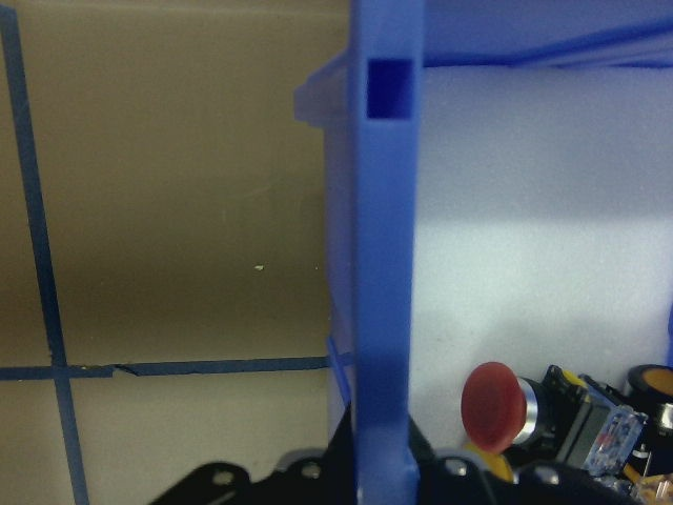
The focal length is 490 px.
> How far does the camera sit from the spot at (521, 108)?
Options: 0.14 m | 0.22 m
0.22 m
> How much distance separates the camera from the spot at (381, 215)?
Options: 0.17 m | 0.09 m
0.09 m
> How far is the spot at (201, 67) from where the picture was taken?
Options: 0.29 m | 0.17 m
0.29 m
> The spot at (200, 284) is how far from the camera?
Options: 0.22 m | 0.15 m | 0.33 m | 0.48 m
0.33 m
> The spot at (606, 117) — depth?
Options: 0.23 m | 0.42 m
0.23 m
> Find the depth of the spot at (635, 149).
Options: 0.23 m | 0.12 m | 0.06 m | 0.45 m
0.23 m
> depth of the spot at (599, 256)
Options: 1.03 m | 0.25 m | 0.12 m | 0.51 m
0.25 m
